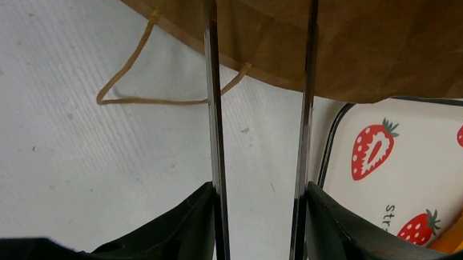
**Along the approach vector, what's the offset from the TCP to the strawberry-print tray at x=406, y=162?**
The strawberry-print tray at x=406, y=162: 11.2 centimetres.

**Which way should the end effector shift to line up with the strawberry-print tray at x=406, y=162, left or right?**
From what I can see, right.

